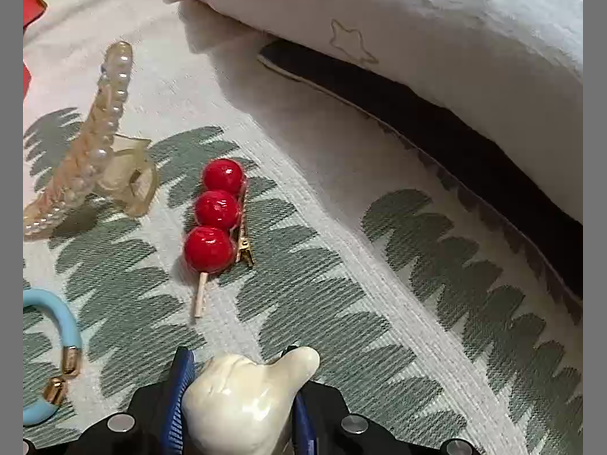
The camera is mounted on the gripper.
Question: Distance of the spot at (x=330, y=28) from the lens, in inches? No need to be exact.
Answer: It's about 6 inches away.

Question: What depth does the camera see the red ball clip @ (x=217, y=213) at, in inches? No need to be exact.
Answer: I'd estimate 5 inches.

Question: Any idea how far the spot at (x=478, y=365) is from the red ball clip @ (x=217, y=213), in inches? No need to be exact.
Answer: My estimate is 5 inches.

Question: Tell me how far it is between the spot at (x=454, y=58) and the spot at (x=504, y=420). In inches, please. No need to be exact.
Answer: Around 5 inches.

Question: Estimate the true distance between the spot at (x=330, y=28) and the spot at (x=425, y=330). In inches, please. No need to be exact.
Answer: My estimate is 6 inches.

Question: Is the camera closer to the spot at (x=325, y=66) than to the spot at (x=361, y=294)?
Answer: no

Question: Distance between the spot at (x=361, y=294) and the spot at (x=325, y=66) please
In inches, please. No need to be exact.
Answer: The distance is about 6 inches.

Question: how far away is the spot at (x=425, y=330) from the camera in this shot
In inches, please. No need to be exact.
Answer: The depth is 5 inches.

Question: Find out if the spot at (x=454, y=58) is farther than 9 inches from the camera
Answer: no

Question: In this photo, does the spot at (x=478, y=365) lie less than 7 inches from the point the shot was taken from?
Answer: yes

